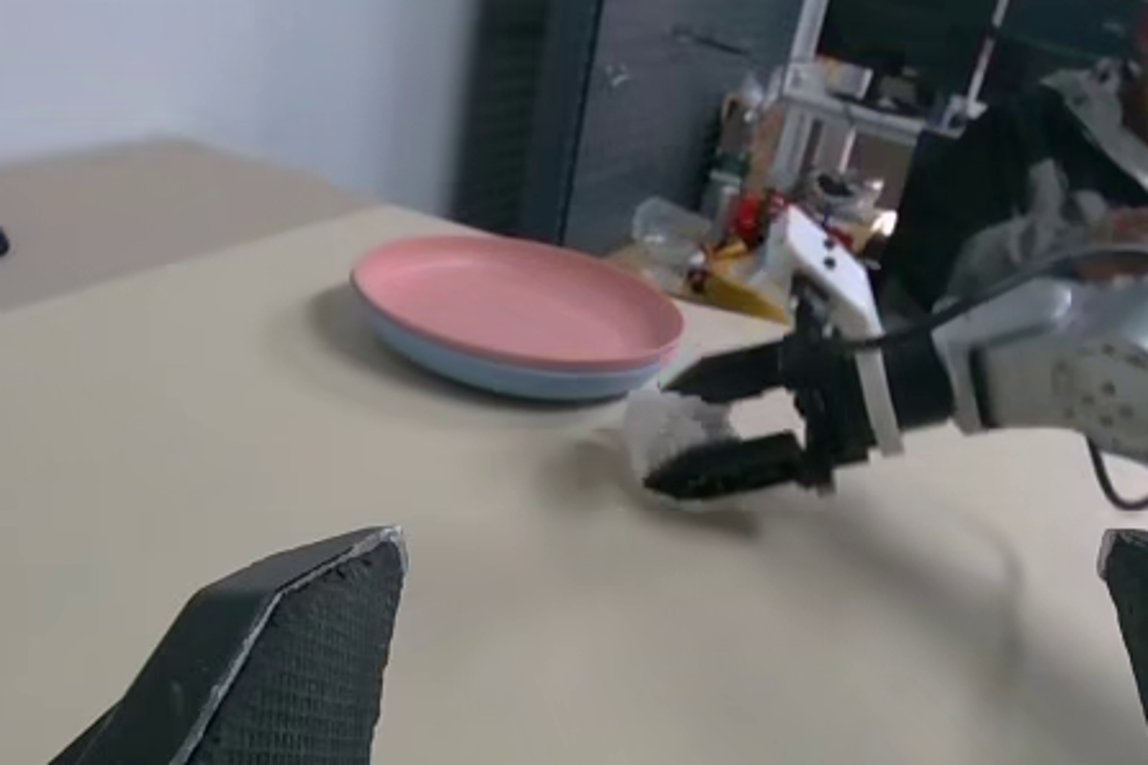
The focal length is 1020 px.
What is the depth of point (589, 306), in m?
0.653
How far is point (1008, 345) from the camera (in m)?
0.419
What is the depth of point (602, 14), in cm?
113.0
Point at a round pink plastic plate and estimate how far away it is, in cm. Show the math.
Location: (532, 304)
Endpoints: (356, 270), (678, 334)
Span in pixels = sqrt((678 - 356)**2 + (334 - 270)**2) = 328 px
True span ~ 19.0 cm
Distance = focal length * true span / span in pixels = 1020 * 19.0 / 328 = 59.1 cm
